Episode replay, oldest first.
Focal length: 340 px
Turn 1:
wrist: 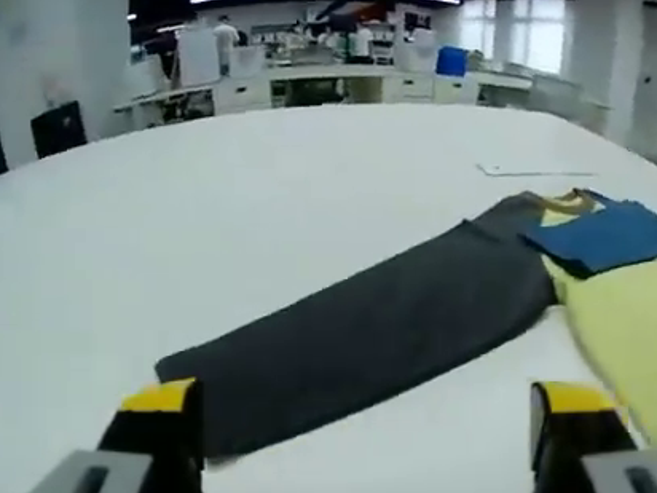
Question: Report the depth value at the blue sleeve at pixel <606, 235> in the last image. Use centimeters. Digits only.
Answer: 31.0

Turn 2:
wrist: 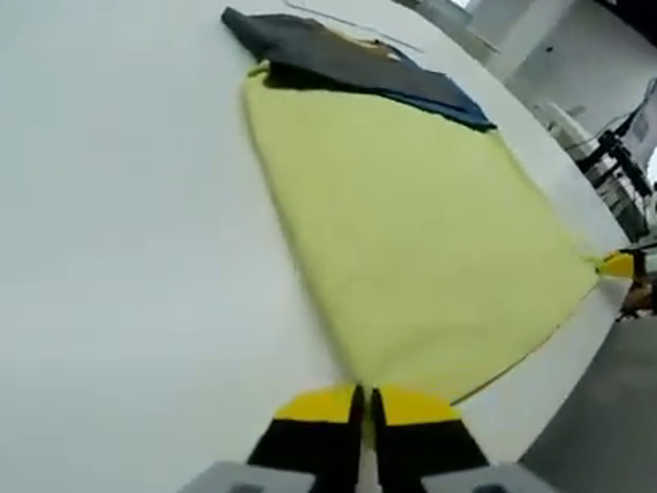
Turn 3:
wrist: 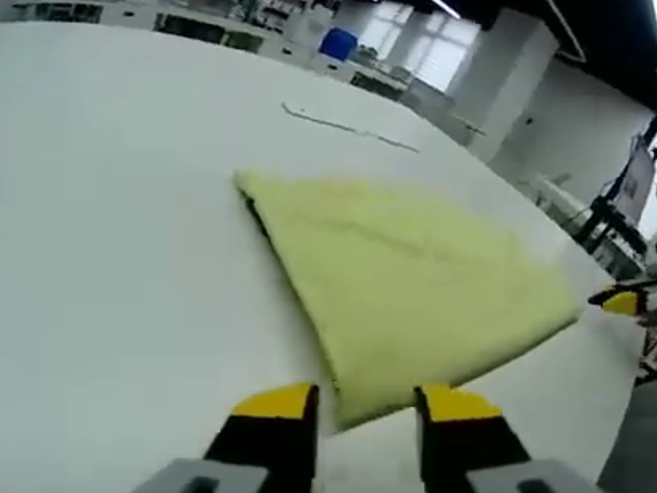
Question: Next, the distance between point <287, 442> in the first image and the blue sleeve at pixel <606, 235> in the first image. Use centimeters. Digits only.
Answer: 41.1

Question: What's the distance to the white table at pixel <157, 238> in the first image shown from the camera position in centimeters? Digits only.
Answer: 36.0

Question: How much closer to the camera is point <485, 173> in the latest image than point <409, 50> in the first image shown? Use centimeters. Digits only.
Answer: 138.4

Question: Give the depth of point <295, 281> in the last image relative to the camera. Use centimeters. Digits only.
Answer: 19.3

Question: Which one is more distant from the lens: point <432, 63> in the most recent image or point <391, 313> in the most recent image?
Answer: point <432, 63> in the most recent image

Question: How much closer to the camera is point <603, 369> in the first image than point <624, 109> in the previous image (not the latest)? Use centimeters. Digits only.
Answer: 282.1

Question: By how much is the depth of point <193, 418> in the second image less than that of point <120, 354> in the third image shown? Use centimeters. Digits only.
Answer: 2.2

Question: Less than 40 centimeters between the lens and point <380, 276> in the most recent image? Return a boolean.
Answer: True

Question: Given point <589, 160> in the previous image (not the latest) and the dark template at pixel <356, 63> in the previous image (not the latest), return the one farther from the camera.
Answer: point <589, 160> in the previous image (not the latest)

